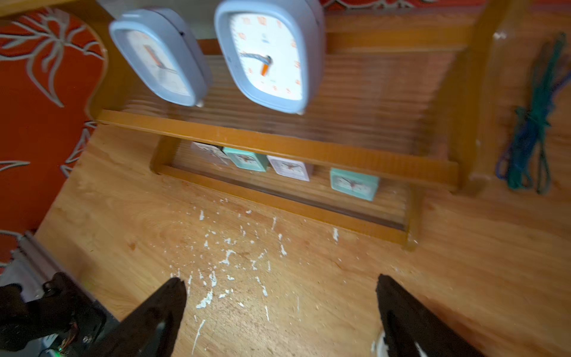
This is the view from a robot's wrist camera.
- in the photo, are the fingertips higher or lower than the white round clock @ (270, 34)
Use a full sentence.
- The fingertips are lower in the photo.
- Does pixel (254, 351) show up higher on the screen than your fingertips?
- No.
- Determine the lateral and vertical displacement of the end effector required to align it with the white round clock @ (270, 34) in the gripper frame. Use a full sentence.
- The sideways and vertical offset from the gripper's axis to the white round clock @ (270, 34) is 0.9 centimetres left and 11.0 centimetres up.
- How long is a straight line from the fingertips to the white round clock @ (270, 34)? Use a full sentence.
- The distance separating the white round clock @ (270, 34) from the fingertips is 17.2 centimetres.
